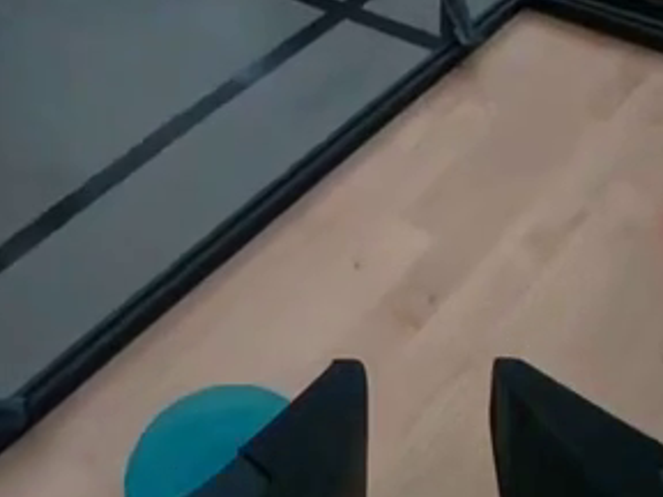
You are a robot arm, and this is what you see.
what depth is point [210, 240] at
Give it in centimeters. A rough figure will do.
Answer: Around 62 cm.
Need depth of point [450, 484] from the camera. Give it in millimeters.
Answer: Around 475 mm.
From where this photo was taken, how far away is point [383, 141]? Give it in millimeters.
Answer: Around 711 mm.
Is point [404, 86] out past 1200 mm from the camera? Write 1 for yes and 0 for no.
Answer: 0
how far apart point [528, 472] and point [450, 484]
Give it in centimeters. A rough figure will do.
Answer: Around 41 cm.
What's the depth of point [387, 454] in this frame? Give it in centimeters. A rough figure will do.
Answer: Around 49 cm.
